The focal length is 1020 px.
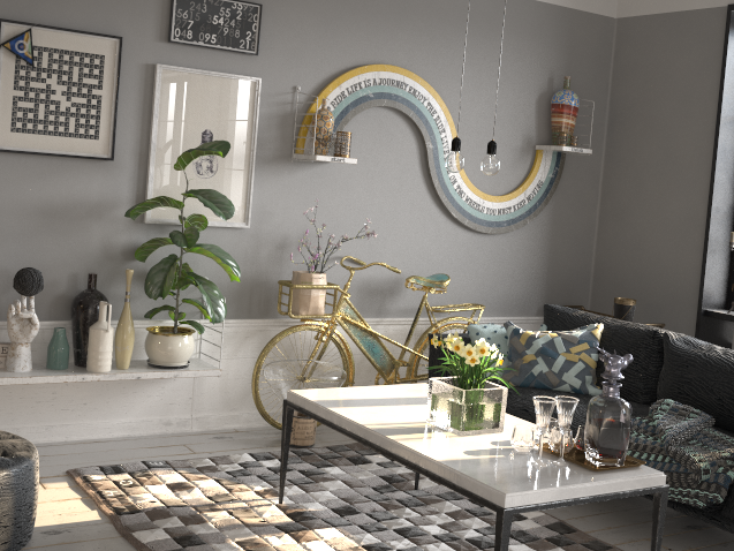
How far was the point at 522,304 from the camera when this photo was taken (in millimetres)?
6611

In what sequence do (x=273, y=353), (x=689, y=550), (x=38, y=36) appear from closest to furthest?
1. (x=689, y=550)
2. (x=38, y=36)
3. (x=273, y=353)

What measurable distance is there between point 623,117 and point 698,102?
623mm

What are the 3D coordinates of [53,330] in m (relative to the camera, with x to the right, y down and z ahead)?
(-1.52, 0.26, 5.05)

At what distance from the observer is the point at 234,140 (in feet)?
17.7

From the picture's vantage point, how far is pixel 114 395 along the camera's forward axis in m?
5.25

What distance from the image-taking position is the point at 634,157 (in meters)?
6.59

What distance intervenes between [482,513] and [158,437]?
1807 millimetres

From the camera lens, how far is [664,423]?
4.39 m

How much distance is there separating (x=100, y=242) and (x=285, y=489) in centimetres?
156

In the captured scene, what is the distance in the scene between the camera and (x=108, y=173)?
16.7 ft

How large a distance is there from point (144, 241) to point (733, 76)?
140 inches

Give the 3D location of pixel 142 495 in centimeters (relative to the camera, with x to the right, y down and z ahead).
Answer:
(-93, 91, 435)

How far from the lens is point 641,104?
21.4 ft

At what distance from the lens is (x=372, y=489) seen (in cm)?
468

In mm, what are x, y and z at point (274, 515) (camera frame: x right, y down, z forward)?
(-374, 979, 4239)

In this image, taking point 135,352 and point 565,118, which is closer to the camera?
point 135,352

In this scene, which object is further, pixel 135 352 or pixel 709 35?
pixel 709 35

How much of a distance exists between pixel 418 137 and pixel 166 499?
2.69 metres

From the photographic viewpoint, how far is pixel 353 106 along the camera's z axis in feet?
18.7

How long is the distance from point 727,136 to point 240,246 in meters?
2.97

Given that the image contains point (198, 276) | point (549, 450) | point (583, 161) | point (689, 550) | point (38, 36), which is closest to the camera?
point (549, 450)
